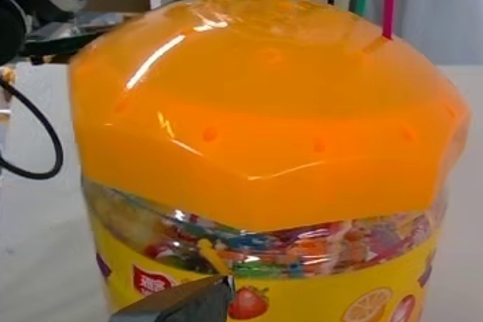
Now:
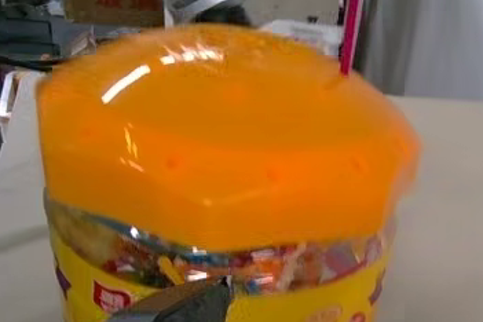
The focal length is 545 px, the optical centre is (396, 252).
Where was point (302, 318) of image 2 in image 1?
[349, 300]
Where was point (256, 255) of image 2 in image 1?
[300, 236]
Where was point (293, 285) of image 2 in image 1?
[338, 268]
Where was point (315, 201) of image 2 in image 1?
[362, 174]
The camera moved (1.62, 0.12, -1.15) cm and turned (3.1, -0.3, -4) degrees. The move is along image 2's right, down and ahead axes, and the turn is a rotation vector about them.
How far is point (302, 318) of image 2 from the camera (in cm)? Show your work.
Same point in image 1: (349, 300)
Lens distortion: small
Without the rotation = (349, 300) rotated by (-3.1, 0.3, 4) degrees = (347, 327)
Disparity in x = 347 - 302 = 45 px
Pixels from centre = 347 - 396 = -49 px
Depth = (focal length * move right - pixels from centre * move ahead) / disparity = (545 * 1.62 - (-49) * (-1.15)) / 45 = (882.9 - 56.35) / 45 = 826.55 / 45 = 18.4 cm
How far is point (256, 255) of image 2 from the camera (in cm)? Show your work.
Same point in image 1: (300, 236)
Lens distortion: small
Without the rotation = (300, 236) rotated by (-3.1, 0.3, 4) degrees = (303, 259)
Disparity in x = 303 - 256 = 47 px
Pixels from centre = 303 - 396 = -93 px
Depth = (focal length * move right - pixels from centre * move ahead) / disparity = (545 * 1.62 - (-93) * (-1.15)) / 47 = (882.9 - 106.95) / 47 = 775.95 / 47 = 16.5 cm
